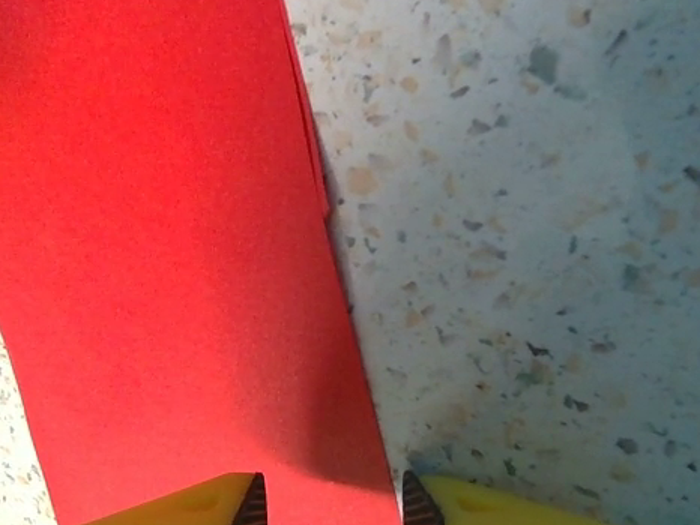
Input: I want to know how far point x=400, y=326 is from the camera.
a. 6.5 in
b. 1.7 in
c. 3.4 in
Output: c.
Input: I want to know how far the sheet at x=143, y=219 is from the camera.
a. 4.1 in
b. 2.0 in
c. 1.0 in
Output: a.
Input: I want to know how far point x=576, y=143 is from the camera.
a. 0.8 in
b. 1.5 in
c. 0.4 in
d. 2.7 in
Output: d.
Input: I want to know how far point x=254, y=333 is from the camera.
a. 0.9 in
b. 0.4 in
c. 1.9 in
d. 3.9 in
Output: d.
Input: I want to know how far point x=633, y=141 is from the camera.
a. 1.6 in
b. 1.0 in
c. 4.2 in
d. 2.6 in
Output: d.
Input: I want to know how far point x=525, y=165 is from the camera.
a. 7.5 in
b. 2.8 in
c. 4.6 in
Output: b.
